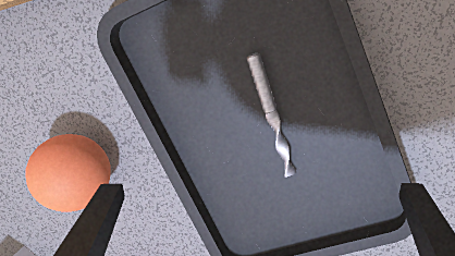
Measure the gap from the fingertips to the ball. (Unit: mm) That's about 108 mm.
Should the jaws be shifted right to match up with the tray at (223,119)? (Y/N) N.
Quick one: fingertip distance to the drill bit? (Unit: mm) About 61 mm from the drill bit.
